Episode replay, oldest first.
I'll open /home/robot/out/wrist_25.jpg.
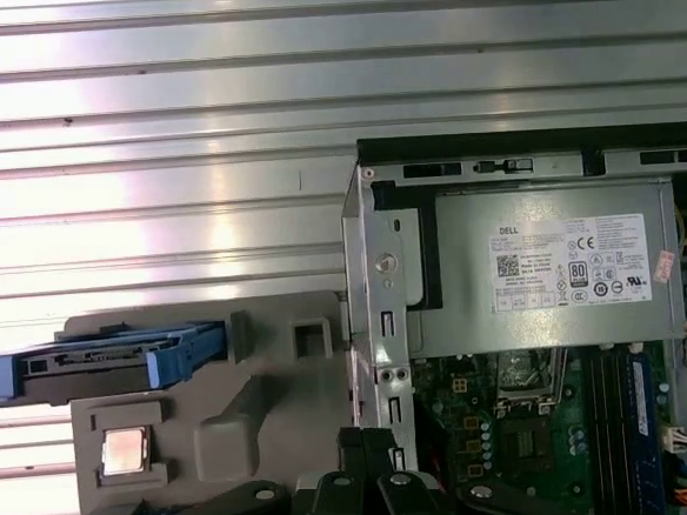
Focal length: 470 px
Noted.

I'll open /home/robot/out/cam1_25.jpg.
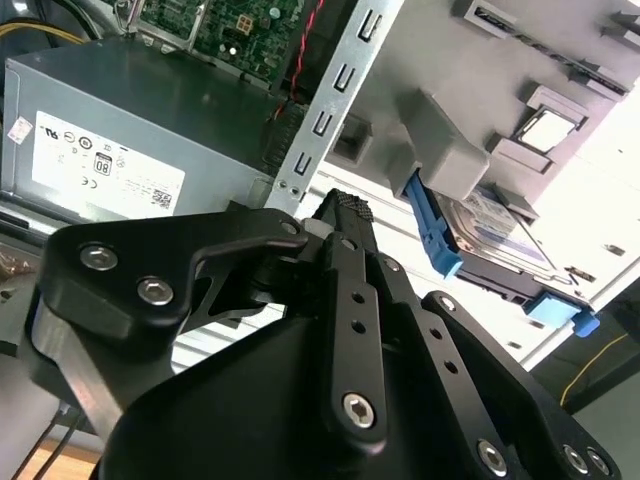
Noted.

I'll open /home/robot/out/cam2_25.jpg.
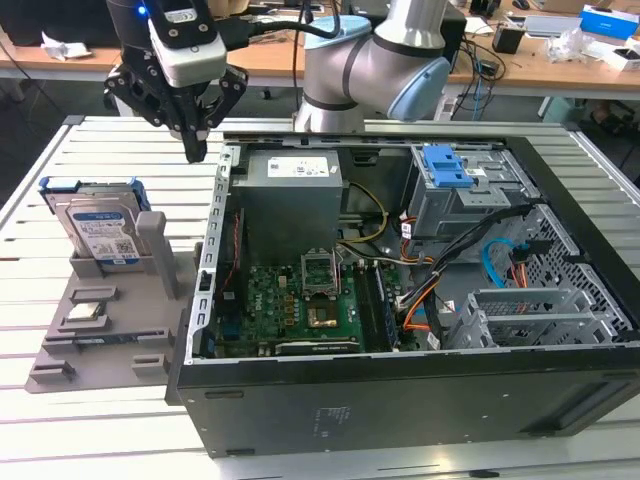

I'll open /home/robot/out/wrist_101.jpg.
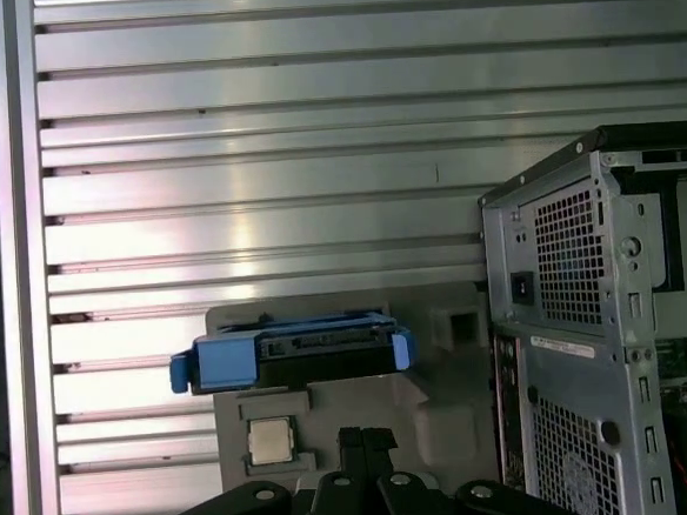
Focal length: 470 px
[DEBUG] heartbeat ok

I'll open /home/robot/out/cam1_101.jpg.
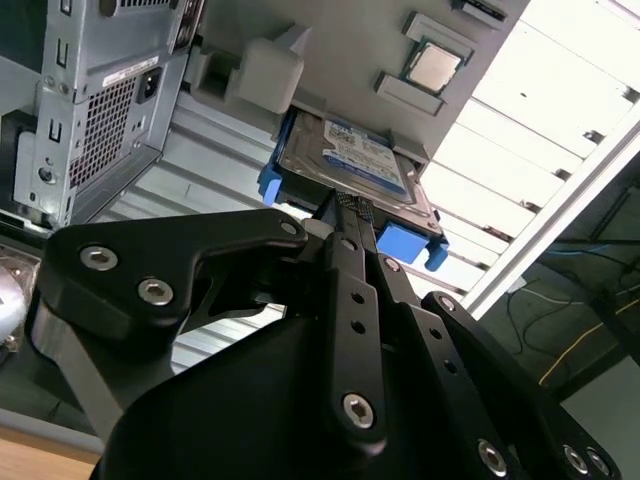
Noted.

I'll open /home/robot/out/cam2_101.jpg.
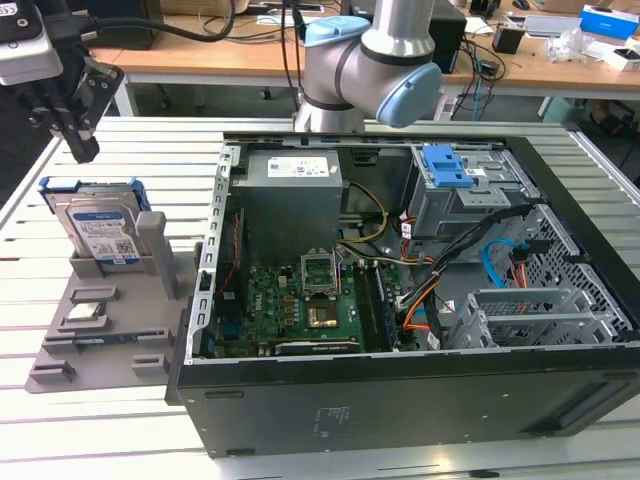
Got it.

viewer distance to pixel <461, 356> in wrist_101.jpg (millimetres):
374
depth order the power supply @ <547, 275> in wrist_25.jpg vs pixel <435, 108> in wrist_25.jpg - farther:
pixel <435, 108> in wrist_25.jpg
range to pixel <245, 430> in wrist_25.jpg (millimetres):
227
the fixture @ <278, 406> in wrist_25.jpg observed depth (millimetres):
364
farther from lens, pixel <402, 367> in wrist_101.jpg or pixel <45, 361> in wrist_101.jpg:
pixel <45, 361> in wrist_101.jpg
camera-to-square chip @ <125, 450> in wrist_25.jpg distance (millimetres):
346
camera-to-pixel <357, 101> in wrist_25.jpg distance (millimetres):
392
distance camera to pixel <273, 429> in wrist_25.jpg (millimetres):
362
